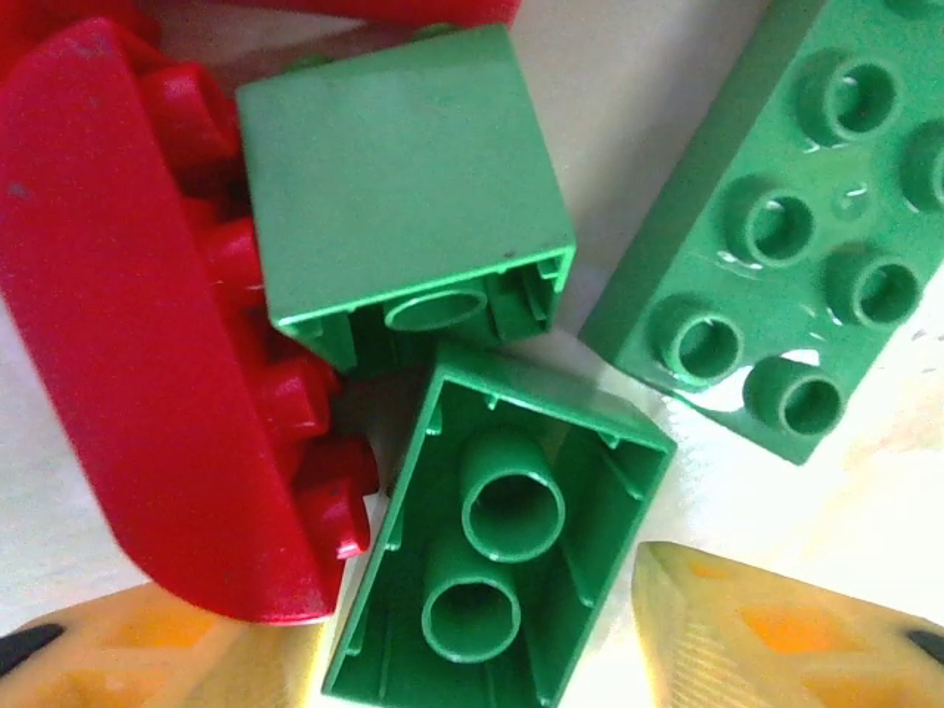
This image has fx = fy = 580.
<question>What would you say the width of the green cube is? In centimetres, please. Tell me briefly.</question>
<answer>About 3.1 centimetres, judging by the image.</answer>
<question>In terms of distance to the camera, which is greater: the upturned green brick at pixel (x=502, y=533) or the red brick at pixel (x=134, y=326)? Answer in a sentence.</question>
<answer>It's the upturned green brick.</answer>
<question>The studded green plate — depth? In centimetres, please. Tell me briefly.</question>
<answer>About 6.8 centimetres.</answer>
<question>Can you tell how far the green cube is from the camera? In centimetres, please. Tell me briefly.</question>
<answer>Somewhere near 5.9 centimetres.</answer>
